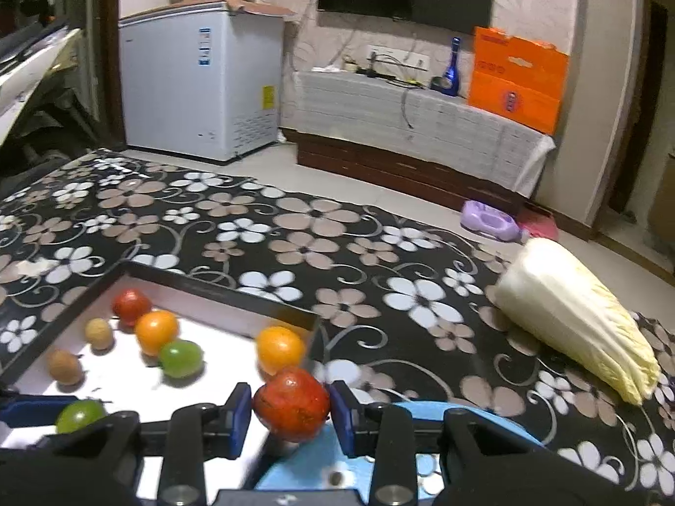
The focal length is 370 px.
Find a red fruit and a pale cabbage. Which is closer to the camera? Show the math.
Red fruit: pixel (292, 403), depth ≈ 13.1 cm
Pale cabbage: pixel (548, 293), depth ≈ 25.4 cm
Comparison: 13.1 < 25.4
Closer: red fruit
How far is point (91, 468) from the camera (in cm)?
5.8
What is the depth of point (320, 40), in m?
1.718
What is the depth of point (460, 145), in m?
1.368
